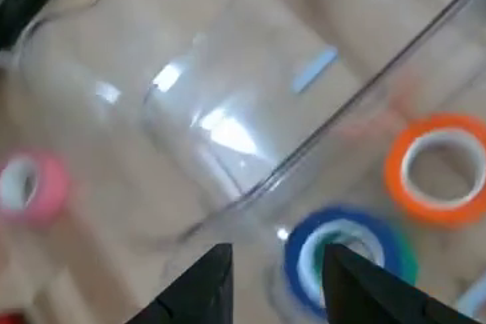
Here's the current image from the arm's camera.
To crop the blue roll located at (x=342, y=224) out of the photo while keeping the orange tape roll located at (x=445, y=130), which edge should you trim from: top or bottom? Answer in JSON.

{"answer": "bottom"}

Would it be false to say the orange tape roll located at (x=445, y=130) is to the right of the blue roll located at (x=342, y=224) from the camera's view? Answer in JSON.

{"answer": "no"}

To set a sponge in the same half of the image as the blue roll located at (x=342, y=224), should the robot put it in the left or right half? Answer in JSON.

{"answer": "right"}

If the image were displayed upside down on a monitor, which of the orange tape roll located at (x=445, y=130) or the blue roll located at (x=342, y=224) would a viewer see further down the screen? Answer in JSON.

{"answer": "the orange tape roll"}

